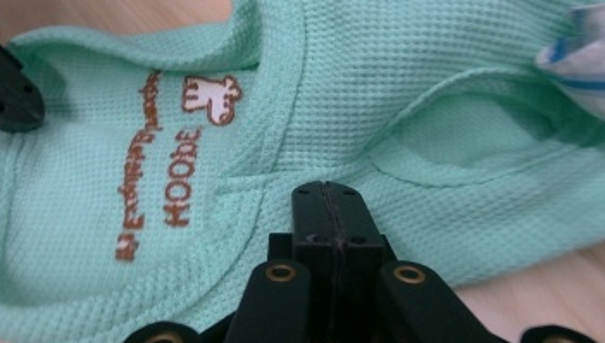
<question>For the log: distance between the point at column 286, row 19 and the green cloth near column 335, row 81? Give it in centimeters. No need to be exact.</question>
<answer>My estimate is 3 cm.</answer>
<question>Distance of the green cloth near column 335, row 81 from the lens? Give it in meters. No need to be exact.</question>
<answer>Maybe 0.13 m.</answer>
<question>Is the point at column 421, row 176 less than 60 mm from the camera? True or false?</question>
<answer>false</answer>
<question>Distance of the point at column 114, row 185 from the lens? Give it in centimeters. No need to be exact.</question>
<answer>Close to 14 cm.</answer>
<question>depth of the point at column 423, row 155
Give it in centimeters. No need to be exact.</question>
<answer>Depth: 12 cm.</answer>
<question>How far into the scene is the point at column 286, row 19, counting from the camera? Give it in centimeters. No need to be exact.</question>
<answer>About 14 cm from the camera.</answer>
